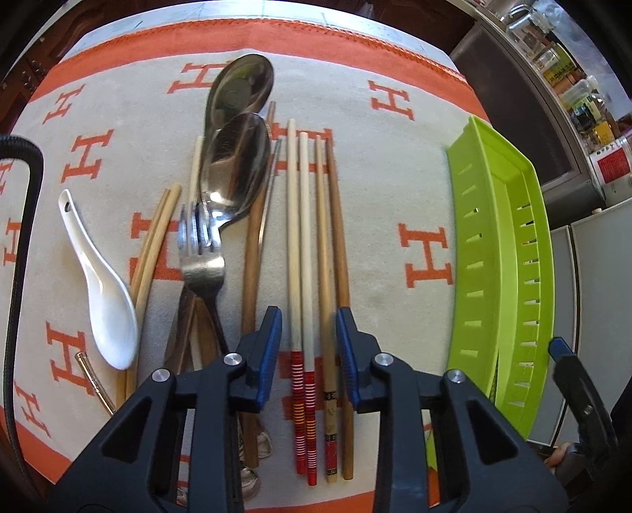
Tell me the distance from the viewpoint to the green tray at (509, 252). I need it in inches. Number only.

7.4

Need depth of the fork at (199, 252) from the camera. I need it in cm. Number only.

10.8

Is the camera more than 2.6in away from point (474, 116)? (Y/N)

Y.

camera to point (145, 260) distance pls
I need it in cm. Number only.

11.6

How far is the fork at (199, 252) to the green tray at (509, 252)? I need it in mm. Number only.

270

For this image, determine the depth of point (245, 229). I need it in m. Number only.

0.135

